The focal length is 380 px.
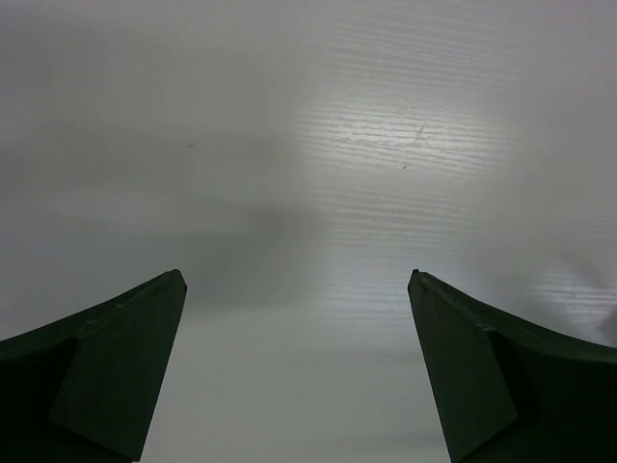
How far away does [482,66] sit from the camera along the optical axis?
0.208 metres

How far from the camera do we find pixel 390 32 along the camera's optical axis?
0.194 meters

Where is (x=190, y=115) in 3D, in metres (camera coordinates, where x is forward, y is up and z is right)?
(0.189, 0.058, -0.061)

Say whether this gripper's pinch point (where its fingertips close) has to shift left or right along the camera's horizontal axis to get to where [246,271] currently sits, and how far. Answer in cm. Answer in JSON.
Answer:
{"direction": "left", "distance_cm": 3.1}

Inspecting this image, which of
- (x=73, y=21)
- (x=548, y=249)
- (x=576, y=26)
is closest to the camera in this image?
(x=73, y=21)

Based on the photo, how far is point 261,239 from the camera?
0.214 metres

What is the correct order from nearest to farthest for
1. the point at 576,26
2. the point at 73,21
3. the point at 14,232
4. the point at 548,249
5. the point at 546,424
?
the point at 546,424
the point at 73,21
the point at 14,232
the point at 576,26
the point at 548,249

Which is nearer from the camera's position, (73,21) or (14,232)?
(73,21)

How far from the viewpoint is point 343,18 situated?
18.9 centimetres

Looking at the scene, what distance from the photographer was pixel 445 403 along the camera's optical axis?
11.3 cm

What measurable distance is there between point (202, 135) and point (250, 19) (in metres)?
0.060

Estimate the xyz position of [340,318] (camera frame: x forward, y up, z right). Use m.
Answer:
(0.238, -0.055, 0.018)

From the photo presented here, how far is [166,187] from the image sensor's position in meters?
0.196

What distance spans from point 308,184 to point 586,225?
7.61 inches

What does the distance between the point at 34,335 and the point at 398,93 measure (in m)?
0.190

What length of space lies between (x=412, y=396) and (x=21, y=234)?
0.260 metres

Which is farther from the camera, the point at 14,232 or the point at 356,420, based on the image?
the point at 356,420

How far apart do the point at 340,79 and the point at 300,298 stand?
0.126 metres

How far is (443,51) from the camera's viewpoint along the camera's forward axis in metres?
0.202

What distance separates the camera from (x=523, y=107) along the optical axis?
219 mm

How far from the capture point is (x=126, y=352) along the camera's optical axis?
0.105 meters

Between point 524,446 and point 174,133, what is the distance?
18.5cm

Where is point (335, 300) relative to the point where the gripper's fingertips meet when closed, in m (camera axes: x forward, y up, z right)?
(0.084, -0.024, 0.021)

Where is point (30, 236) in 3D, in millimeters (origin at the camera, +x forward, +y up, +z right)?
(191, -2, -144)

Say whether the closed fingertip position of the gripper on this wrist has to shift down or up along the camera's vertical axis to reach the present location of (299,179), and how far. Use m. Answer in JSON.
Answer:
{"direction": "up", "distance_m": 0.047}

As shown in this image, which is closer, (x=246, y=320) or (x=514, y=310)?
(x=246, y=320)

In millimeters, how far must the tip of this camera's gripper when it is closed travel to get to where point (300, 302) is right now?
84
